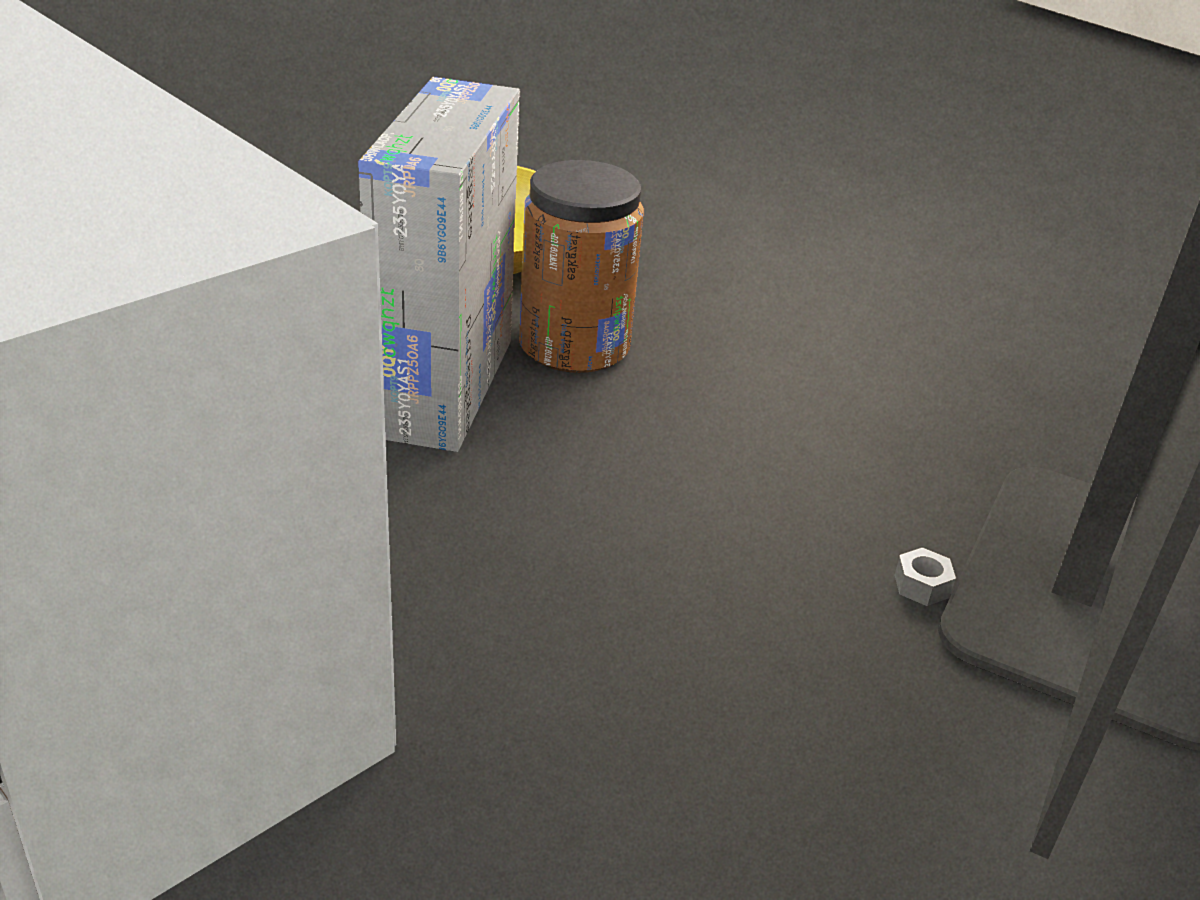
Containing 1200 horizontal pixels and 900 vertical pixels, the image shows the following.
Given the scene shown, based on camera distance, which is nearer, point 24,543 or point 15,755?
point 24,543

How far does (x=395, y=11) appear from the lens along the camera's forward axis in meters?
1.682

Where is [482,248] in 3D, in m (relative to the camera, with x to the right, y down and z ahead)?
(-0.080, -0.137, 0.853)

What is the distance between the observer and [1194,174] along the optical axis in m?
1.410

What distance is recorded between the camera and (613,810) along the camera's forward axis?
0.641 m

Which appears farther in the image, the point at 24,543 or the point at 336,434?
the point at 336,434

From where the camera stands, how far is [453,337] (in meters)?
0.827

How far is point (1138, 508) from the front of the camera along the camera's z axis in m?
0.691

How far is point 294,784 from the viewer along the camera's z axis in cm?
61.5

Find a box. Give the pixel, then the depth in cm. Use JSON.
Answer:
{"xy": [443, 254], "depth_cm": 79.3}

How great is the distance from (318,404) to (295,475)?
3.3 cm

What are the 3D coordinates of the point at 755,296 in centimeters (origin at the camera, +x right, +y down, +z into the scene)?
(13.7, -13.5, 110.1)

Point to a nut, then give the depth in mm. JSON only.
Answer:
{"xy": [924, 576], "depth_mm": 782}

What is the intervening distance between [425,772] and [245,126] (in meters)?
0.894

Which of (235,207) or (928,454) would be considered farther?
(928,454)

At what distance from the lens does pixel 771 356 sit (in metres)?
1.020

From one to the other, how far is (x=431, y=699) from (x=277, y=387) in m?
0.264

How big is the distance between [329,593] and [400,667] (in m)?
0.156

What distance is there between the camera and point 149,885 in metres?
0.575
